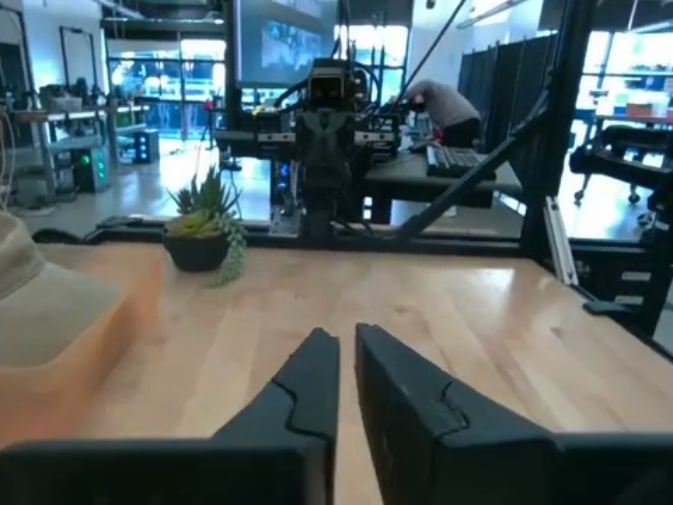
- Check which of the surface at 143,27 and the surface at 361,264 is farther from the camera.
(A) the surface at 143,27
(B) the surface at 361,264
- (A)
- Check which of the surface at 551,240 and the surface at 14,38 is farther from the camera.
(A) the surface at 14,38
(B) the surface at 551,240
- (A)
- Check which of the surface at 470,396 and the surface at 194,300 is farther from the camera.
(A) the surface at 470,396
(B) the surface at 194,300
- (B)
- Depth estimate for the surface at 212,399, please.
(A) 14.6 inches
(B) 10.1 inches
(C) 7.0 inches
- (A)
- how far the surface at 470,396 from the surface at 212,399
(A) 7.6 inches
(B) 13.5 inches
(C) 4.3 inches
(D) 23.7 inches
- (B)
